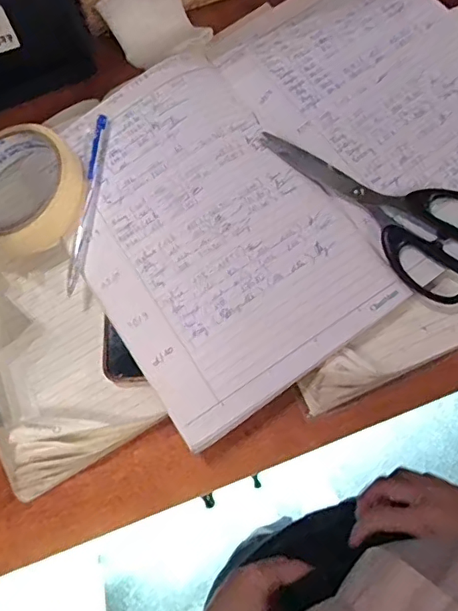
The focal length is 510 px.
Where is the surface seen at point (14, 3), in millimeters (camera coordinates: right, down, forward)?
(-162, -229, 365)

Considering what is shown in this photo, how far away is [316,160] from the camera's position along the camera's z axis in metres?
0.358

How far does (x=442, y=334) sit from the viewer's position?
337 mm

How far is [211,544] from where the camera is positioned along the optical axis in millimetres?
1201

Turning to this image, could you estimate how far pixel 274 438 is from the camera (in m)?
0.333

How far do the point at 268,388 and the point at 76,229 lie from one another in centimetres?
17.2

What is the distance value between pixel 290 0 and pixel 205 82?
4.23 inches

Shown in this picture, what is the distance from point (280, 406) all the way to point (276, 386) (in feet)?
0.071

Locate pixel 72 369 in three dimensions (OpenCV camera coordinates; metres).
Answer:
(-0.105, 0.041, 0.345)

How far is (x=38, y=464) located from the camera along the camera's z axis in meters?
0.316

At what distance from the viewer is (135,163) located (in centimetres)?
35.9

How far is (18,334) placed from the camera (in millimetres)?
354

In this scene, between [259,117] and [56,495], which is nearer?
[56,495]

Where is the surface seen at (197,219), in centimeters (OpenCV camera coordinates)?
(-2.1, -6.0, 34.5)

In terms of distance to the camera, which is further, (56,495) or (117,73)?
(117,73)

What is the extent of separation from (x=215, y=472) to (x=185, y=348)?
8.0cm

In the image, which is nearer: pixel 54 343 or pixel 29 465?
pixel 29 465

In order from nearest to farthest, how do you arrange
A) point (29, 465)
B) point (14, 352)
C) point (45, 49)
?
1. point (29, 465)
2. point (14, 352)
3. point (45, 49)

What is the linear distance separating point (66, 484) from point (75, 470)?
0.039 feet

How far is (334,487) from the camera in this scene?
118.3 cm

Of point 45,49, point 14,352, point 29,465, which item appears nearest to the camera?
point 29,465

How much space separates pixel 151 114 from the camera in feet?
1.198

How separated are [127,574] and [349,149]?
3.634 feet
